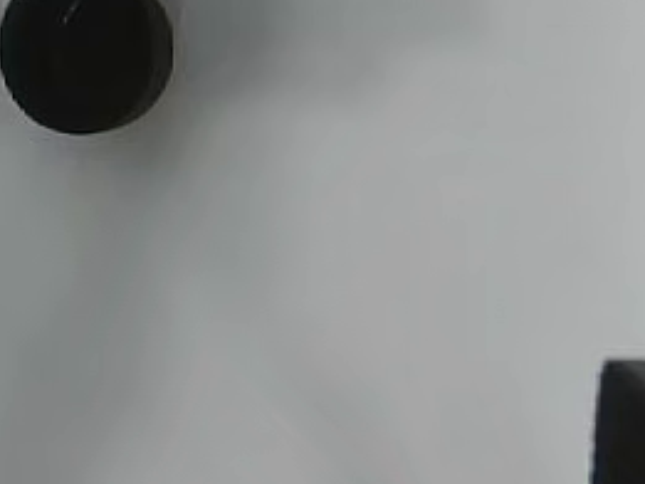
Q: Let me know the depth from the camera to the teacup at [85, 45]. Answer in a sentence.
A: Relative to the camera, the teacup at [85, 45] sits at a depth of 0.38 meters.
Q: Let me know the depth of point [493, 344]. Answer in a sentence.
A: Relative to the camera, point [493, 344] sits at a depth of 0.37 meters.
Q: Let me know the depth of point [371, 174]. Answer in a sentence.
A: Relative to the camera, point [371, 174] sits at a depth of 0.37 meters.
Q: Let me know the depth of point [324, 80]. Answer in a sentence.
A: Relative to the camera, point [324, 80] sits at a depth of 0.37 meters.
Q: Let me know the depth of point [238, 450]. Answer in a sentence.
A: Relative to the camera, point [238, 450] sits at a depth of 0.39 meters.
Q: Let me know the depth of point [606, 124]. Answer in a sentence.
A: Relative to the camera, point [606, 124] sits at a depth of 0.35 meters.
